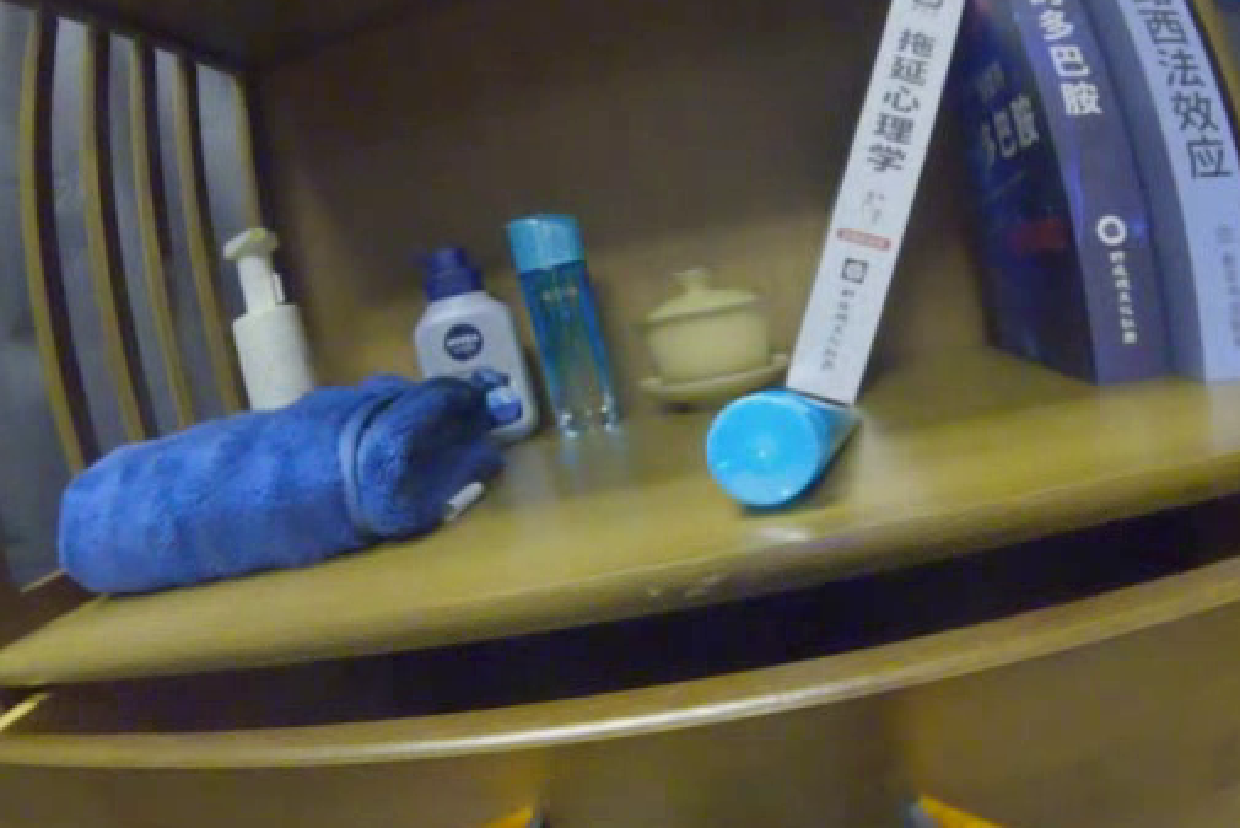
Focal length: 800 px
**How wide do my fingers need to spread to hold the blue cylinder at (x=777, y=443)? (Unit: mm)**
Around 34 millimetres across.

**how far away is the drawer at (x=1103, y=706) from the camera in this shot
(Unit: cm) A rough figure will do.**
Estimated at 14 centimetres.

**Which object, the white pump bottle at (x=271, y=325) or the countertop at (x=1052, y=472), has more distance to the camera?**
My answer is the white pump bottle.

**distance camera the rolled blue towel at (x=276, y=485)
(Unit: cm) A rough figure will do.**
The depth is 24 centimetres.

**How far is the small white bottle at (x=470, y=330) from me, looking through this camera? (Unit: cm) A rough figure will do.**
Maybe 44 centimetres.

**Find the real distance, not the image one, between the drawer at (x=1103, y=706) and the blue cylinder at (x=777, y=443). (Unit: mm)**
~112 millimetres

